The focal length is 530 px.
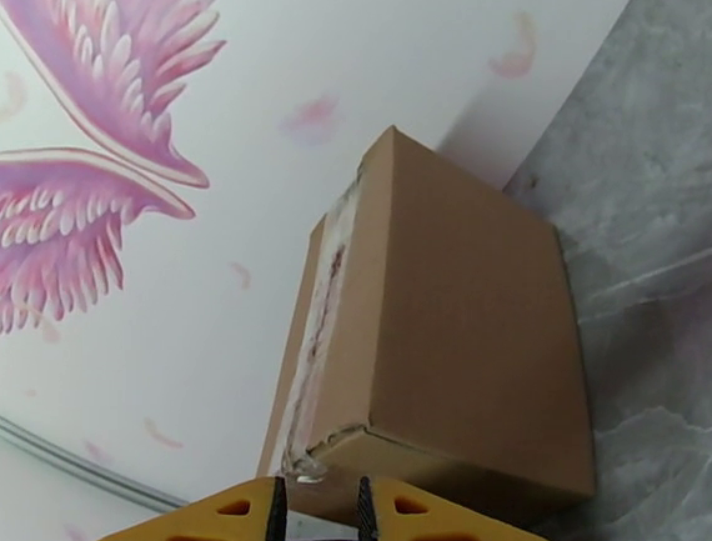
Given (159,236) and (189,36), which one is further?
(159,236)

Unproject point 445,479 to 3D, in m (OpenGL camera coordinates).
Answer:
(0.044, -0.101, -0.238)

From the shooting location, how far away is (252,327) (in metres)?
0.628

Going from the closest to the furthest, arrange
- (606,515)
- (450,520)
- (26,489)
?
(450,520)
(606,515)
(26,489)

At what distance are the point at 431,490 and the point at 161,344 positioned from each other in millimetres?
495

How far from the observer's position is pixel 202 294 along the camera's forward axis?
0.601m

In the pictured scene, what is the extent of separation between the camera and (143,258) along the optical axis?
0.575 metres

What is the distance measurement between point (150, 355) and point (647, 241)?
1.962ft

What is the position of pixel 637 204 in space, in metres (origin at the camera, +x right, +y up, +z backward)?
(0.200, 0.043, -0.329)

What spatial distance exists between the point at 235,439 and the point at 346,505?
20.93 inches

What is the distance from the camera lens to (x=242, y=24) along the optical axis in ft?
1.416

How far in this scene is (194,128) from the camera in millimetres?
488

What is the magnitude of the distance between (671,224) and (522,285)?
110 mm

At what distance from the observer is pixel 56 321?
0.635 meters

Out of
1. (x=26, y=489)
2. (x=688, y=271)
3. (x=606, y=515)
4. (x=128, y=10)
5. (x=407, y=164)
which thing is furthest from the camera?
(x=26, y=489)

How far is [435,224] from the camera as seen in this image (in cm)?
31.3

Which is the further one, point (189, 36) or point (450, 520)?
point (189, 36)

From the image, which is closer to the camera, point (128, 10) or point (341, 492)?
point (341, 492)

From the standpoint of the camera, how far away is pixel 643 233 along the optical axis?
0.314 metres

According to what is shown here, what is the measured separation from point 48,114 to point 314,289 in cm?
36.3

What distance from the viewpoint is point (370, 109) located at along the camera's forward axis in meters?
0.478

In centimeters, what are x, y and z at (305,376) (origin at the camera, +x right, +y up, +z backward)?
(-2.8, -6.1, -29.7)

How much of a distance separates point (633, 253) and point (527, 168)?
0.194m
